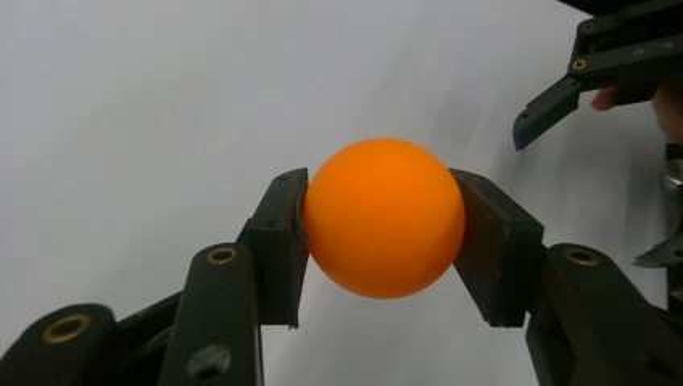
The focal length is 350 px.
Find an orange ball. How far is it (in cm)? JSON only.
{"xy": [382, 201], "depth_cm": 8.0}
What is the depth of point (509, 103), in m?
0.258
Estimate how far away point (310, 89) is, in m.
0.232
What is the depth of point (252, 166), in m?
0.202
